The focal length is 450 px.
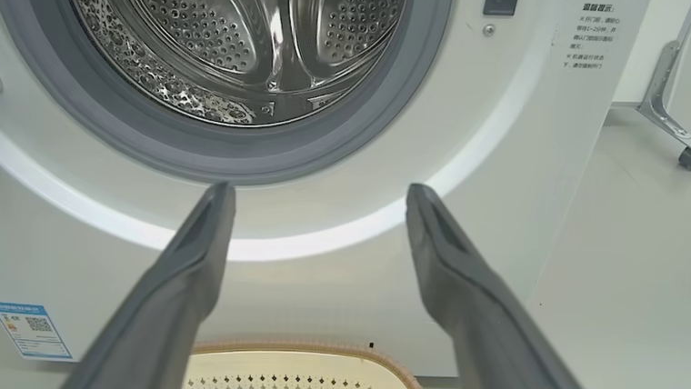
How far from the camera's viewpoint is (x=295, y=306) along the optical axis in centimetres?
47.8

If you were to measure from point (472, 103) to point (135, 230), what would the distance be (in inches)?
12.67

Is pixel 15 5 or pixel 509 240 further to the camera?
pixel 509 240

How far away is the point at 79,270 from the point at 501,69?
16.82 inches

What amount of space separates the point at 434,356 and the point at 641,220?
564mm

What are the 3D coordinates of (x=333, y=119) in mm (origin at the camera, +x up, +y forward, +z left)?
(61, 368, 11)

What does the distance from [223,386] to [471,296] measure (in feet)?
1.525

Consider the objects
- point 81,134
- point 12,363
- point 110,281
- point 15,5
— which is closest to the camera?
point 15,5

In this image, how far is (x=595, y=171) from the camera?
97.1cm

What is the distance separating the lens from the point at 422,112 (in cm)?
35.6

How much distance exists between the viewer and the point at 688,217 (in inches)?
34.41

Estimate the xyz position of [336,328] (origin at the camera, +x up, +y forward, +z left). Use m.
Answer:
(-0.141, 0.502, 0.011)

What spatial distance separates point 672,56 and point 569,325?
2.440ft

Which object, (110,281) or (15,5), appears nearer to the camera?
(15,5)

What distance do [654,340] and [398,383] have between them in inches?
16.98

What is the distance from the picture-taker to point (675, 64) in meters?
1.045

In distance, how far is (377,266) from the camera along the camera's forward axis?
1.451 feet

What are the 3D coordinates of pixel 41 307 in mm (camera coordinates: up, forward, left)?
(-122, 478, 327)

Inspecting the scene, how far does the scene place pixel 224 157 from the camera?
386 millimetres

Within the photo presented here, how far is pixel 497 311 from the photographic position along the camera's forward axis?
0.077 m

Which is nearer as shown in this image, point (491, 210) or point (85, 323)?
point (491, 210)

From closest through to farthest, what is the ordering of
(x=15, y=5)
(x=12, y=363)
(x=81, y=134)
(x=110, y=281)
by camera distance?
(x=15, y=5) < (x=81, y=134) < (x=110, y=281) < (x=12, y=363)

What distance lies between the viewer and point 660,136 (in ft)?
3.620
